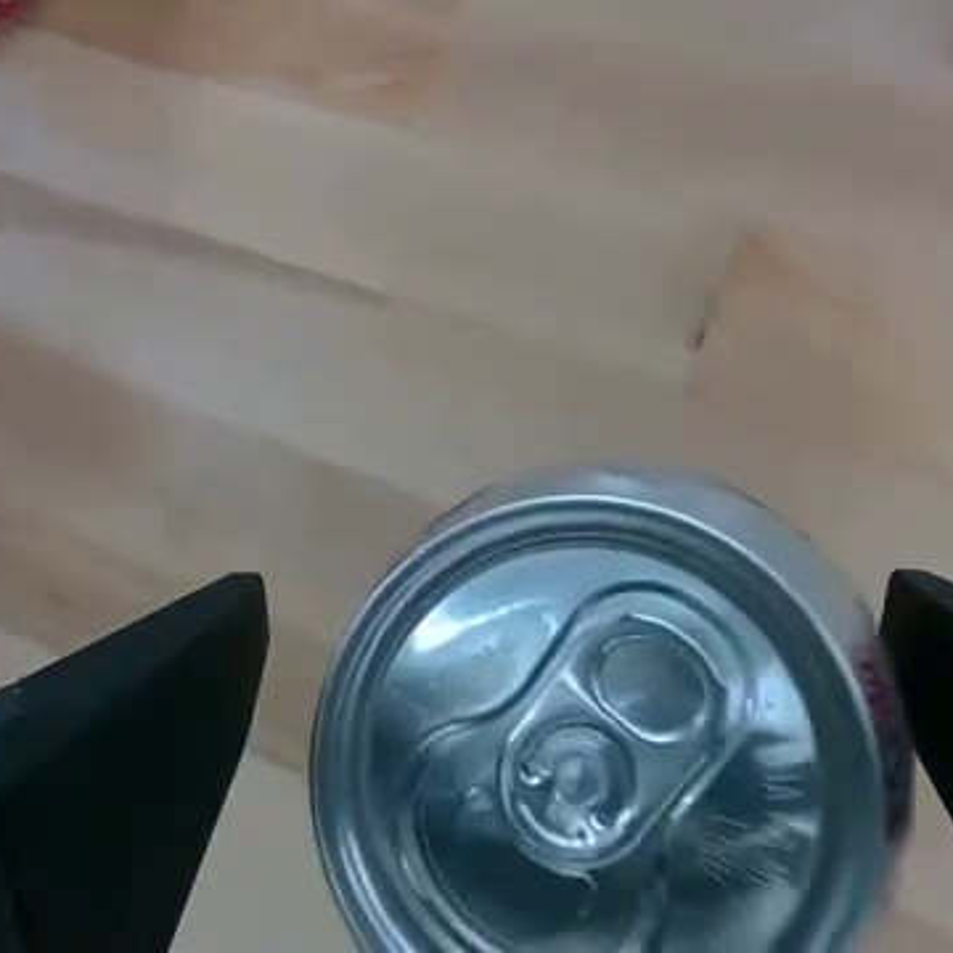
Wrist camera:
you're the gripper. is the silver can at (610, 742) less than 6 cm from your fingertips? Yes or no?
Yes.
